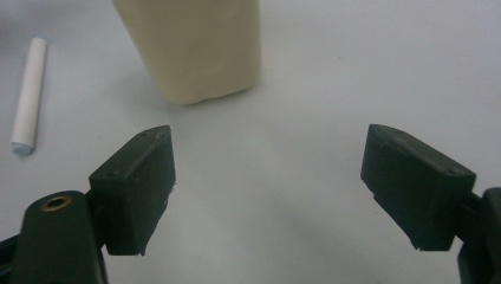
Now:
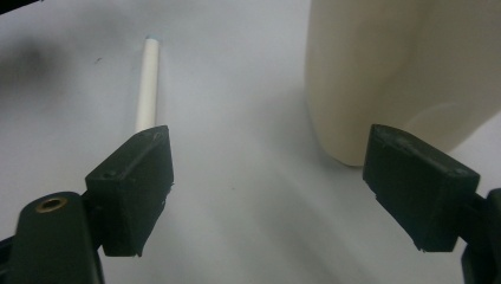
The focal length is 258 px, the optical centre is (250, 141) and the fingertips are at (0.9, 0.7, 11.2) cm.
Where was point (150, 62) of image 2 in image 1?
[35, 56]
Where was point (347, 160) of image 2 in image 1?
[181, 100]
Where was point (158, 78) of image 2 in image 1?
[45, 68]
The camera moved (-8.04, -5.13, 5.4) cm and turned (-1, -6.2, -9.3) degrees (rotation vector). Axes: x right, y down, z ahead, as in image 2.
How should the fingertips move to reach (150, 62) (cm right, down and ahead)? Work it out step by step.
In image 1: (35, 56)
Lens distortion: small
Corrected for the turn = (35, 56) rotated by (1, 6.2, 9.3) degrees = (92, 28)
Disparity in x = 92 − 150 = -58 px
Pixels from centre = 92 − 250 = -158 px
Depth = (focal length × move right − pixels from centre × move ahead) / disparity = (258 × (-8.04) − (-158) × 5.4) / (-58) = (-2074.32 − (-853.2)) / (-58) = -1221.12 / (-58) = 21.1 cm
Right of the camera = (x − centre x) × depth / focal length = (150 − 250) × 21.1 / 258 = -8.2 cm
Down from the camera = (y − centre y) × depth / focal length = (62 − 141) × 21.1 / 258 = -6.5 cm
From the fingertips = (right, down, depth) − fingertips = (-8.2, -6.5, 21.1) − (0.9, 0.7, 11.2) = (-9.1, -7.2, 9.9) cm
Between the fingers? no
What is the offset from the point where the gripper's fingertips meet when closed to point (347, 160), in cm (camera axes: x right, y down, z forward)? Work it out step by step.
In image 1: (181, 100)
Lens distortion: small
Corrected for the turn = (181, 100) rotated by (1, 6.2, 9.3) degrees = (218, 88)
Disparity in x = 218 − 347 = -129 px
Pixels from centre = 218 − 250 = -32 px
Depth = (focal length × move right − pixels from centre × move ahead) / disparity = (258 × (-8.04) − (-32) × 5.4) / (-129) = (-2074.32 − (-172.8)) / (-129) = -1901.52 / (-129) = 14.7 cm
Right of the camera = (x − centre x) × depth / focal length = (347 − 250) × 14.7 / 258 = 5.5 cm
Down from the camera = (y − centre y) × depth / focal length = (160 − 141) × 14.7 / 258 = 1.1 cm
From the fingertips = (right, down, depth) − fingertips = (5.5, 1.1, 14.7) − (0.9, 0.7, 11.2) = (4.6, 0.4, 3.5) cm
Between the fingers? no
